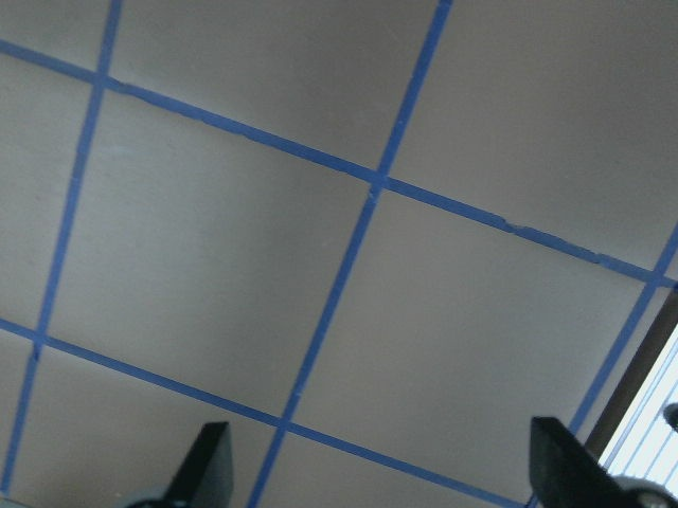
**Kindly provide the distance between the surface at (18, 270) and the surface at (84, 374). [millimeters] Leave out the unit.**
109

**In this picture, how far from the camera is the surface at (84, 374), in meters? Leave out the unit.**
0.451

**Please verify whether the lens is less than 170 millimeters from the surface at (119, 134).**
Nope

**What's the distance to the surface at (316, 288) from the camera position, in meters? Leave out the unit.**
0.416

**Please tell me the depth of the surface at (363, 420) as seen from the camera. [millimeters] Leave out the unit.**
442

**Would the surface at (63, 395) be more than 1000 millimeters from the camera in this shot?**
Nope

